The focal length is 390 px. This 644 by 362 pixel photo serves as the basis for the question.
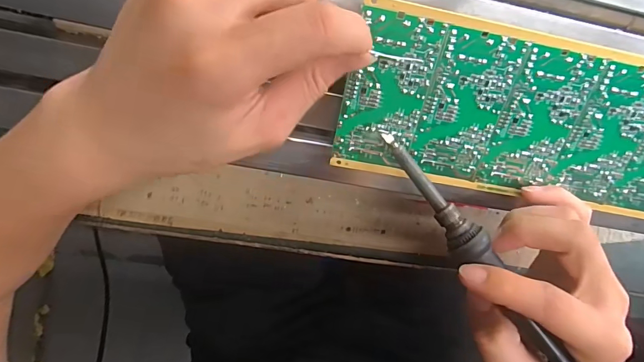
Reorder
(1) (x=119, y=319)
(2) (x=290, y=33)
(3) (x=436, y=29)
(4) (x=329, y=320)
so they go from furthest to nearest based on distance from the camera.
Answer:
(1) (x=119, y=319), (4) (x=329, y=320), (3) (x=436, y=29), (2) (x=290, y=33)

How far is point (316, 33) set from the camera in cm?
13.1

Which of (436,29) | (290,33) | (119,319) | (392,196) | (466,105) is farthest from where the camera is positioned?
(119,319)

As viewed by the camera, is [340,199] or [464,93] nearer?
[464,93]

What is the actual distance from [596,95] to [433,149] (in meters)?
0.091

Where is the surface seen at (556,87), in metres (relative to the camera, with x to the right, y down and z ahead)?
(0.126, -0.050, 0.196)

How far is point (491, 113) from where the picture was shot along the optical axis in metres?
0.206

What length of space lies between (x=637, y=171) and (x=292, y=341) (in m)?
0.378

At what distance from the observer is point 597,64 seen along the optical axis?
0.187m

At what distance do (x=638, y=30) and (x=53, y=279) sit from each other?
1.283 metres

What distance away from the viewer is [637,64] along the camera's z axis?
7.29 inches

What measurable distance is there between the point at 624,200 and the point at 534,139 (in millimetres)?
80

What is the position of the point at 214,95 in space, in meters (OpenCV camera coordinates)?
(-0.036, -0.030, 0.134)

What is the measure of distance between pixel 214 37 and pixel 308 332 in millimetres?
414

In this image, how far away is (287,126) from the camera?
174mm

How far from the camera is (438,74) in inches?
7.75

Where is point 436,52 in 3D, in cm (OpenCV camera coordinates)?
(5.9, -6.6, 19.1)

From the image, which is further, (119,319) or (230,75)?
(119,319)

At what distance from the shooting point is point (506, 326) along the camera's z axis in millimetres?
197

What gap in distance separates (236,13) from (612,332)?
22.3cm

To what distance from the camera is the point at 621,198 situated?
230 mm

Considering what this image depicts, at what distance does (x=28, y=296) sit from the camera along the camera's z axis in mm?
1049

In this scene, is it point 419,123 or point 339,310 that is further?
point 339,310
